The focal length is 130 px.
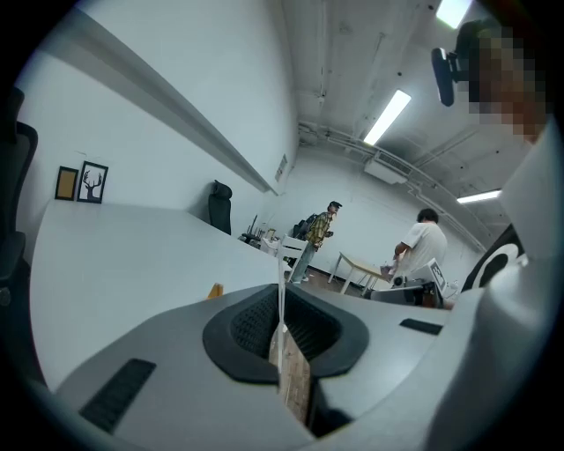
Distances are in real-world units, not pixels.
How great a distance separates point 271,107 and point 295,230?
234.3 cm

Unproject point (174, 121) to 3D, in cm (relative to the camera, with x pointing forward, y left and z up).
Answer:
(59.0, 68.8, 66.3)

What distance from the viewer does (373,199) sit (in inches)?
110.16

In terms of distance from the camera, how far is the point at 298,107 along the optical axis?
191.7cm

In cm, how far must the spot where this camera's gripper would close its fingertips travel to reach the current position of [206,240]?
71.8

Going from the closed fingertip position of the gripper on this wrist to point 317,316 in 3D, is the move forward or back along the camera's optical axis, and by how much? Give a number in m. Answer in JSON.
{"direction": "back", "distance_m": 0.040}

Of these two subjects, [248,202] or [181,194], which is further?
[248,202]

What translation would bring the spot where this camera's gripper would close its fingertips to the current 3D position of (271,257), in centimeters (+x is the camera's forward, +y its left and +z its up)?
(73.7, 6.5, -16.9)

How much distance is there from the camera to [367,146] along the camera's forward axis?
229.2 centimetres

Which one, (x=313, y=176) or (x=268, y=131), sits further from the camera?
(x=313, y=176)

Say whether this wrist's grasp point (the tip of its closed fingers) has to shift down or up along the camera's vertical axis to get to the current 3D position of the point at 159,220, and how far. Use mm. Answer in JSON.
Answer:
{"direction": "up", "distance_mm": 70}

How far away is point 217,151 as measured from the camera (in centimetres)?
108.3

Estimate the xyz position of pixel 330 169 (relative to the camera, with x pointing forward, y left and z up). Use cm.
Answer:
(295.8, -118.7, 129.9)

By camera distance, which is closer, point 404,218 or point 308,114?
point 308,114

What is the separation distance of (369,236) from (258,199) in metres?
2.672

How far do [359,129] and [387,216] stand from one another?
2106mm

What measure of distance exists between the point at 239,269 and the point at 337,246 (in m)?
2.864

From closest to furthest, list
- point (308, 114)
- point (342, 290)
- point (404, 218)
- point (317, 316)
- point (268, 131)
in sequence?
1. point (317, 316)
2. point (268, 131)
3. point (342, 290)
4. point (308, 114)
5. point (404, 218)

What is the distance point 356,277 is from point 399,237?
151.5 centimetres

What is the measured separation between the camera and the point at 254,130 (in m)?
1.226

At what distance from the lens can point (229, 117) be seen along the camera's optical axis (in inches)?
33.77

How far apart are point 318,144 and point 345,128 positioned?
0.847 meters

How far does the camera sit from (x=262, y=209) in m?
2.758

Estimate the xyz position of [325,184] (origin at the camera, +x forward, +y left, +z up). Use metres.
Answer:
(2.989, -1.066, 0.925)

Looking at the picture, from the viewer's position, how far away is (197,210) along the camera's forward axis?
1171mm

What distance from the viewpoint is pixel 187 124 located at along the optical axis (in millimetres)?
691

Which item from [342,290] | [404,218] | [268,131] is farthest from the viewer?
[404,218]
